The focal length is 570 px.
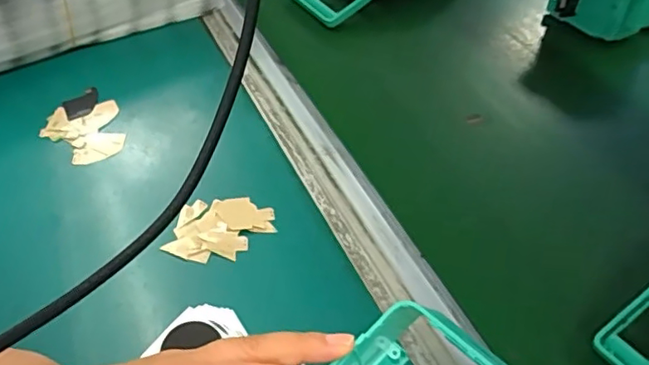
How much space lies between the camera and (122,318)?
348mm

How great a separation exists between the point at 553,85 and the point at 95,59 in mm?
409

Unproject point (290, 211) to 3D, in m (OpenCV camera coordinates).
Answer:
(-0.025, 0.020, 0.392)

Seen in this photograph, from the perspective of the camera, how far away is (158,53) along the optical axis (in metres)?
0.53

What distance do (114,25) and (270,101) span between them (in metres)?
0.18

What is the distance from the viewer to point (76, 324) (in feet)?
1.11

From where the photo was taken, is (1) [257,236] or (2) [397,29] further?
(2) [397,29]

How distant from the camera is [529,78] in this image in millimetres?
513

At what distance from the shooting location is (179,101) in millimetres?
484

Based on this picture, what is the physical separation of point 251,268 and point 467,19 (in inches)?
13.15

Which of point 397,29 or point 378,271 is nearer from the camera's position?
point 378,271

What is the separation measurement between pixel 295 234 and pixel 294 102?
0.14m

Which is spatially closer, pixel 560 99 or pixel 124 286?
pixel 124 286

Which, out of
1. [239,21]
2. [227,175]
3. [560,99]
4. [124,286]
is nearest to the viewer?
[124,286]

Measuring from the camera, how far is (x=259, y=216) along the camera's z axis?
38.4 cm

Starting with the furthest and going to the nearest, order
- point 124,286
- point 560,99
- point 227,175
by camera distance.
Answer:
point 560,99, point 227,175, point 124,286

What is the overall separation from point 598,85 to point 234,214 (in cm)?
32.4

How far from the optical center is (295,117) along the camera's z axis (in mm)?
457

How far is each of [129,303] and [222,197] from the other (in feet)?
0.32

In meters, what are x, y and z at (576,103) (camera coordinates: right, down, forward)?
(0.199, -0.064, 0.487)

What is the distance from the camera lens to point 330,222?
1.279 feet

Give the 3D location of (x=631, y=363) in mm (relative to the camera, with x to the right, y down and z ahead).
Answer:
(160, 96, 326)

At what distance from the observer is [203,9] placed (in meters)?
0.55
